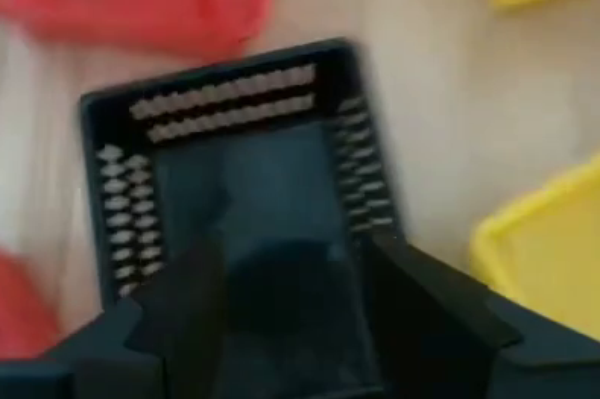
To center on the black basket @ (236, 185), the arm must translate left.
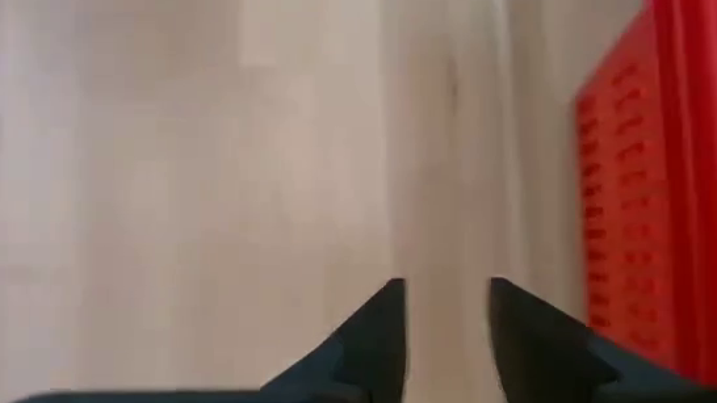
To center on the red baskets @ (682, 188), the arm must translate right.
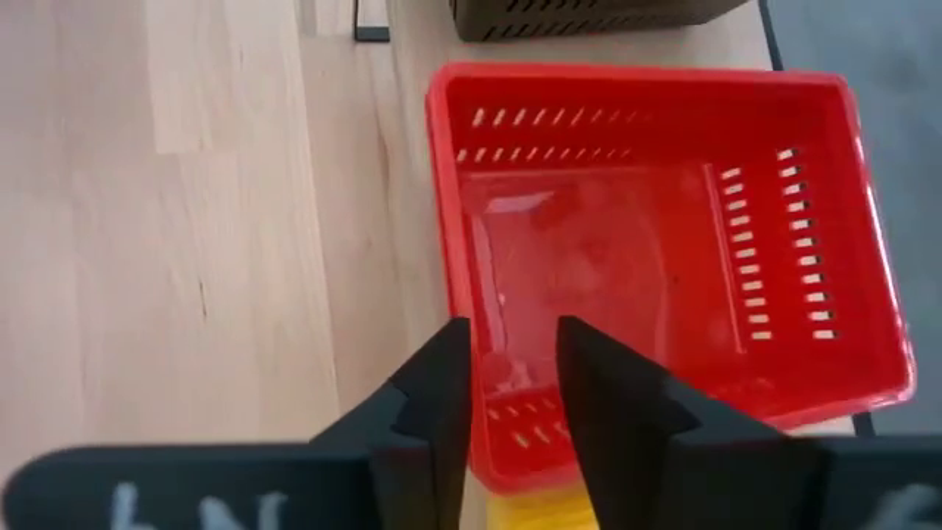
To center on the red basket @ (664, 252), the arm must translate right.
